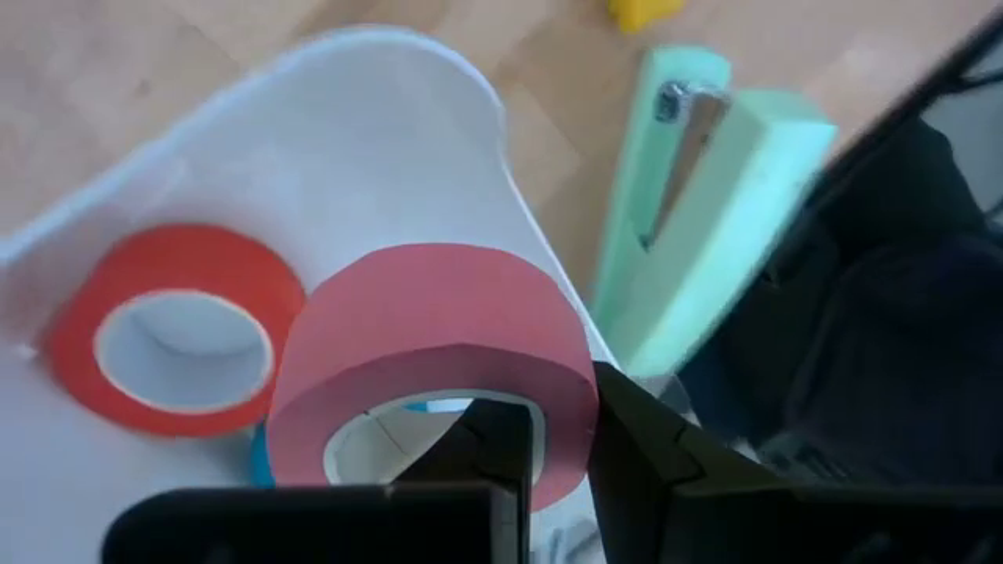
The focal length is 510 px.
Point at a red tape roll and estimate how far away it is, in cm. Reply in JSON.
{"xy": [165, 337], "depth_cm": 15.1}
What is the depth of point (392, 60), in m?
0.14
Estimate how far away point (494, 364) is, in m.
0.07
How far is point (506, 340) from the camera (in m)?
0.07
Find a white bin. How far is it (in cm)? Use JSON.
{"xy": [336, 157], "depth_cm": 14.4}
